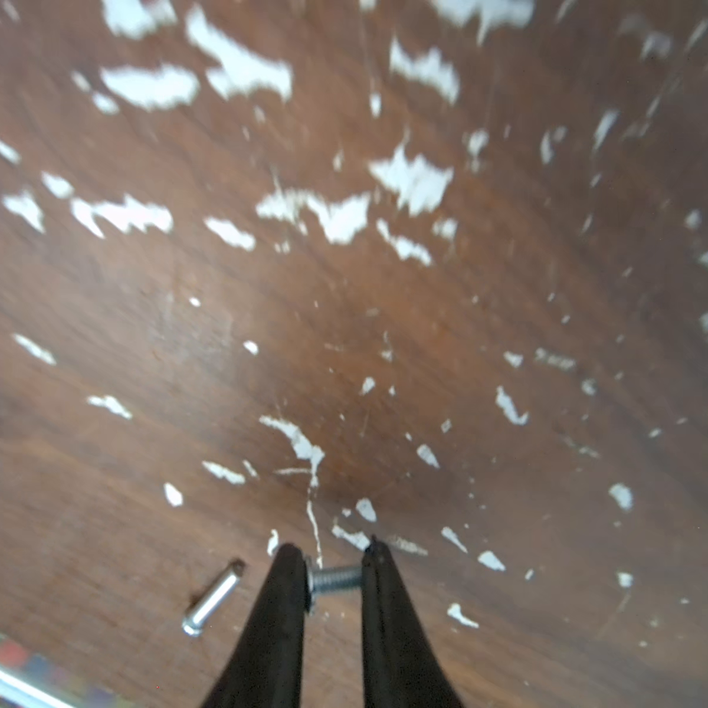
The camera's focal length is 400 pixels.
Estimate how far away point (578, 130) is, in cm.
8.1
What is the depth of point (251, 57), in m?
0.078
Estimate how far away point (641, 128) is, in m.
0.081
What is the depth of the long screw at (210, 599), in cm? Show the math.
Real size ≈ 2.5 cm
Edges: (186, 633), (239, 560)
Size in the image = √((239 − 186)² + (633 − 560)²) = 90 px
Distance = focal length × real size / size in the image = 400 × 2.5 / 90 = 11.1 cm
